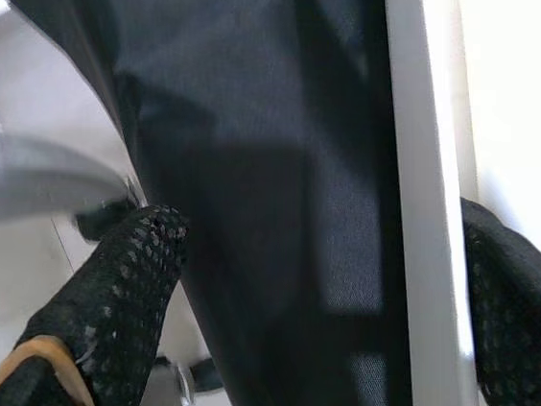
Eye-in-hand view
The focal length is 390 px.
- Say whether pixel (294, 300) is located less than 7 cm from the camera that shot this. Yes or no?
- No
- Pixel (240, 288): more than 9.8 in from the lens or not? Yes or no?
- No
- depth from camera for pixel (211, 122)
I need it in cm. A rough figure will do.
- Pixel (211, 122) is at a depth of 12 cm.
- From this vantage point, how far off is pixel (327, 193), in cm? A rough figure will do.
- The camera sees pixel (327, 193) at a depth of 11 cm.
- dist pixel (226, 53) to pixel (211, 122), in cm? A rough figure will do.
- The real-world distance between pixel (226, 53) and pixel (211, 122) is approximately 2 cm.
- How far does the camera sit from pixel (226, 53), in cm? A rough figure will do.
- From the lens, pixel (226, 53) is about 12 cm away.
